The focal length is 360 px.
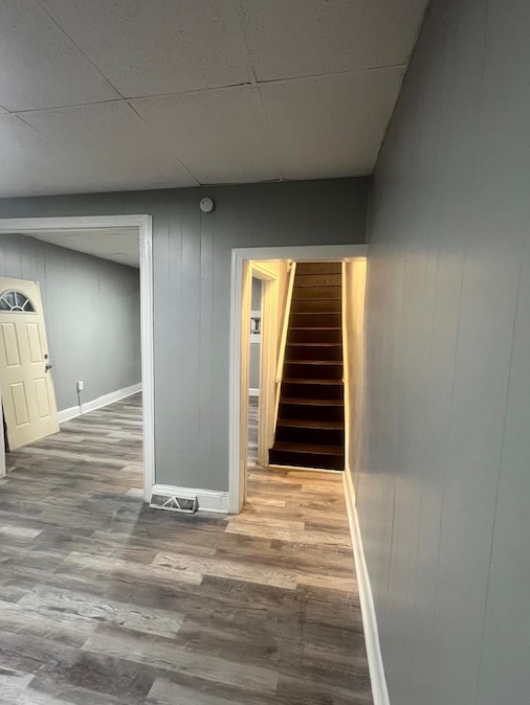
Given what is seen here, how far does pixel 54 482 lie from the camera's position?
3.08 m

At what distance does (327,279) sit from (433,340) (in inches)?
185

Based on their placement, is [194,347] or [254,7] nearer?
[254,7]

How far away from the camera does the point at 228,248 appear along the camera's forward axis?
254cm

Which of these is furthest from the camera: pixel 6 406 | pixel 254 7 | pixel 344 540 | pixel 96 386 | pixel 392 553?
pixel 96 386

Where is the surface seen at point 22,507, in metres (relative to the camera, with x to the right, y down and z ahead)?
(-1.86, 1.19, 2.64)

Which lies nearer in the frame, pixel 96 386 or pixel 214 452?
pixel 214 452

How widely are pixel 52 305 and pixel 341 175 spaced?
405 centimetres

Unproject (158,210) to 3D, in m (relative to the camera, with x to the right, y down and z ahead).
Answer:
(-0.77, -1.02, 2.58)

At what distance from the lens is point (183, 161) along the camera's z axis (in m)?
2.11

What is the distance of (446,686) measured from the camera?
72 centimetres

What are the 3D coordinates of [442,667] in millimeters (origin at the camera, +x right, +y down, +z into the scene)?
(361, 649, 751)

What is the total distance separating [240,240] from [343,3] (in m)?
1.51

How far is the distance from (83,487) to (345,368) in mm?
2815

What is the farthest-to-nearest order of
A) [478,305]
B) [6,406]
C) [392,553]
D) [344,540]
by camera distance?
[6,406] → [344,540] → [392,553] → [478,305]

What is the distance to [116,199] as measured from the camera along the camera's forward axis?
262cm

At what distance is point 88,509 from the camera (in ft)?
8.71

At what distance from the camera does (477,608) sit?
608 mm

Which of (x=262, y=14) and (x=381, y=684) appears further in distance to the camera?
(x=381, y=684)

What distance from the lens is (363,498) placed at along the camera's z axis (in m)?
2.13

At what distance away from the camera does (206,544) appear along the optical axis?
2300 mm

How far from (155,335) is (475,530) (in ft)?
7.89

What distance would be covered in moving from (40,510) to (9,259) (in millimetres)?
2906
